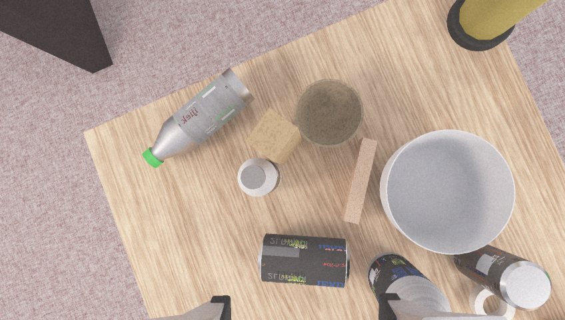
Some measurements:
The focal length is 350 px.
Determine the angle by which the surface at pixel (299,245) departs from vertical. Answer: 43 deg
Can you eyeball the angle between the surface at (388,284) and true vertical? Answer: 0 deg
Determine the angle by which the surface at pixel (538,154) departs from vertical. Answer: 90 deg
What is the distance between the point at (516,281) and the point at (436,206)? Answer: 14.9 cm
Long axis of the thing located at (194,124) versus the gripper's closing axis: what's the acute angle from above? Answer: 38 deg
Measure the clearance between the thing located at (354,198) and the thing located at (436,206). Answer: 1.5 cm
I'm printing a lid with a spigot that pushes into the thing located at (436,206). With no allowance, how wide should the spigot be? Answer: 14.6 cm
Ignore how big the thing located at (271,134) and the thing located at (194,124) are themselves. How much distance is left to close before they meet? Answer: 5.1 cm
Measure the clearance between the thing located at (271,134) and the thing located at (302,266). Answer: 10.0 cm
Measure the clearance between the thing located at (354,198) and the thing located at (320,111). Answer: 1.0 cm
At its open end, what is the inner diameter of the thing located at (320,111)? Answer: 9.0 cm
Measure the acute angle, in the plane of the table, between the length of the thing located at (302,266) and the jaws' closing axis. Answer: 4 deg
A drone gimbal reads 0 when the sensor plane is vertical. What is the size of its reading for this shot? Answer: 84 deg
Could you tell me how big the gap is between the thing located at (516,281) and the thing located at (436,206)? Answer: 1.8 cm
